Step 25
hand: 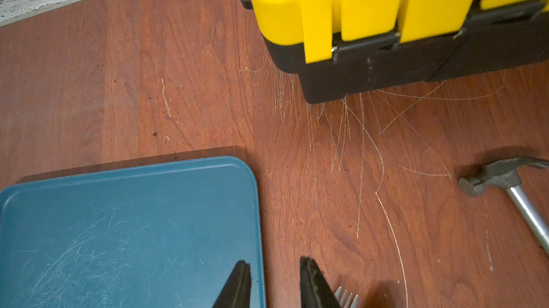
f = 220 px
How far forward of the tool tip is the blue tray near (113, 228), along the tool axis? 13 centimeters.
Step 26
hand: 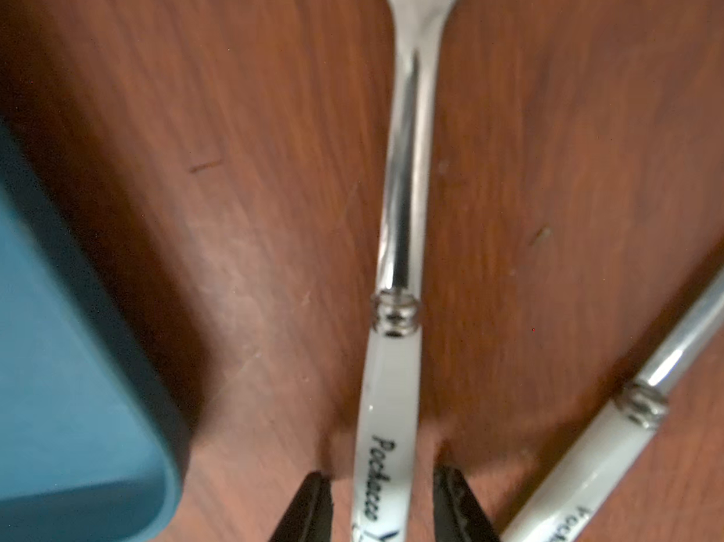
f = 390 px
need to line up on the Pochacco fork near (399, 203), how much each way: Translate 0 centimeters to the right and 7 centimeters up.
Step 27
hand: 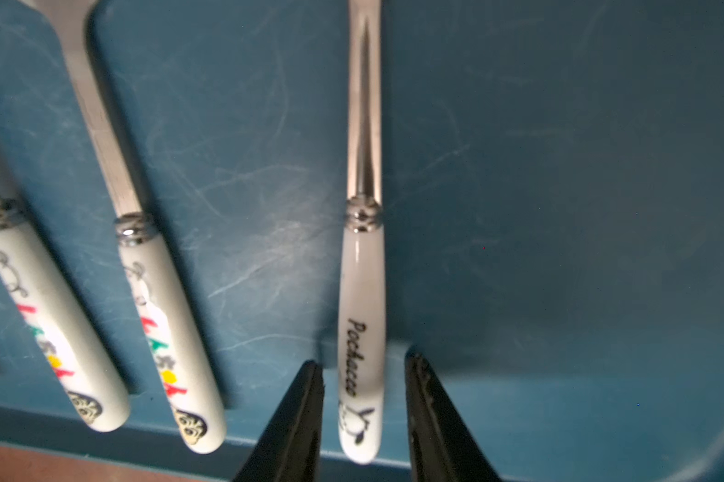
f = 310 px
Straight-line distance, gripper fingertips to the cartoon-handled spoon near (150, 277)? approx 7 centimeters
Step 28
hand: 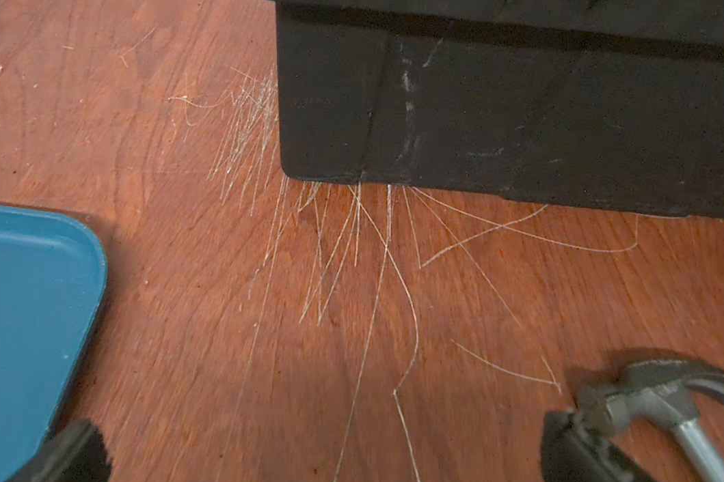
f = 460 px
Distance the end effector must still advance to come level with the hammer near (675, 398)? Estimated 5 centimeters.
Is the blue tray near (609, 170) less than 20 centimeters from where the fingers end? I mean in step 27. yep
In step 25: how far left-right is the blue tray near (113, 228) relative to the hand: Estimate: 20 centimeters to the left.
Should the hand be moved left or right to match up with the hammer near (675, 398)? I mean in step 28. That's right.
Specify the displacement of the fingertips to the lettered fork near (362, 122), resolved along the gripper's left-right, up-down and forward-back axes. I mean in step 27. 0 centimeters to the left, 7 centimeters up and 0 centimeters forward to reach the lettered fork near (362, 122).
